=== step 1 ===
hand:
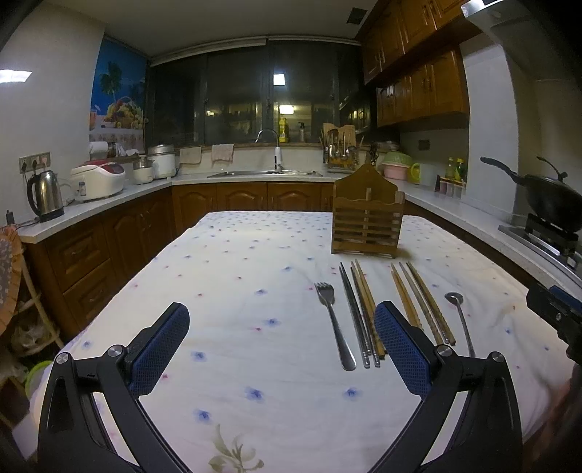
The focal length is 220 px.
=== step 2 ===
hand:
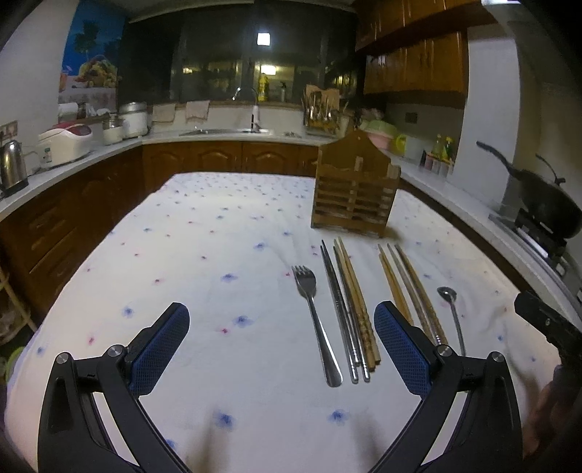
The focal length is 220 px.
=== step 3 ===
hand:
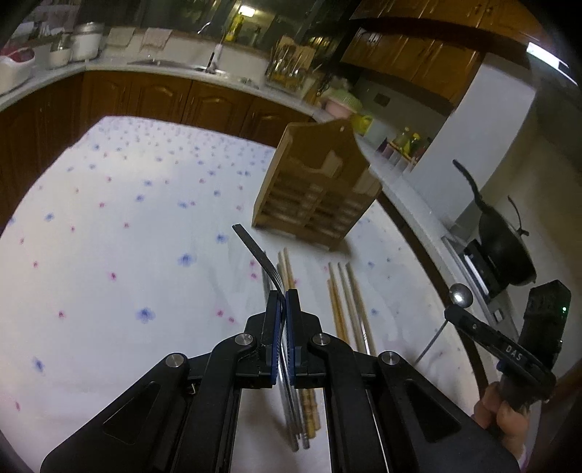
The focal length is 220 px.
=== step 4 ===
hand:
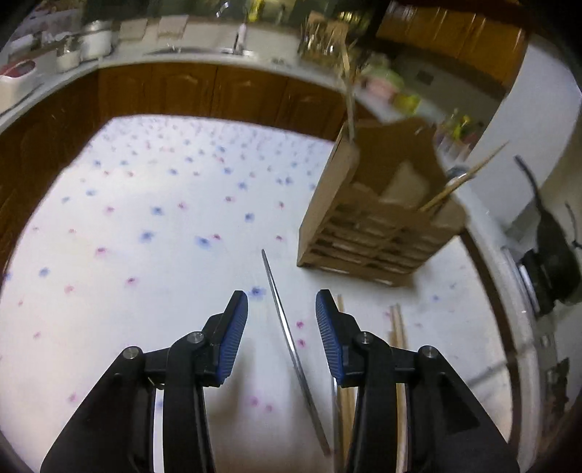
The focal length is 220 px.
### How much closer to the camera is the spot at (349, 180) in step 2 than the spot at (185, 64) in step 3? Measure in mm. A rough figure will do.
741

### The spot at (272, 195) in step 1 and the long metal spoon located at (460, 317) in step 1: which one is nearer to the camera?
long metal spoon located at (460, 317) in step 1

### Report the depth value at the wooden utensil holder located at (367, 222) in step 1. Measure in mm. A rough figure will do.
415

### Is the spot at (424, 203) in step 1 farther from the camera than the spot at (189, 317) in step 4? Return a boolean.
true

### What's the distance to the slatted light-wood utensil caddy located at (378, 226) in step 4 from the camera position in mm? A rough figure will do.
184

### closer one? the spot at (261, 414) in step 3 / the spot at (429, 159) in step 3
spot at (261, 414) in step 3

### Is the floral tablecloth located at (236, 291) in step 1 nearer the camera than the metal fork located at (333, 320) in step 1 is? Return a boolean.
false

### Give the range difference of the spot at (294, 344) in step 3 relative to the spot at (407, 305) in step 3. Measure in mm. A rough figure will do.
-264

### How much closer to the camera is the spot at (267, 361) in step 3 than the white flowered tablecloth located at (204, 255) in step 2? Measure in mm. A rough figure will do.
229

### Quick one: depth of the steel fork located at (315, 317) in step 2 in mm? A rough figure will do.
226

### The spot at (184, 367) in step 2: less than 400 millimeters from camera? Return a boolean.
true

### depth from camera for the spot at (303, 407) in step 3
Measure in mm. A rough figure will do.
169

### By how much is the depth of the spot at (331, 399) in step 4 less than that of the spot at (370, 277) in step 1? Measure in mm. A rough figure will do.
200

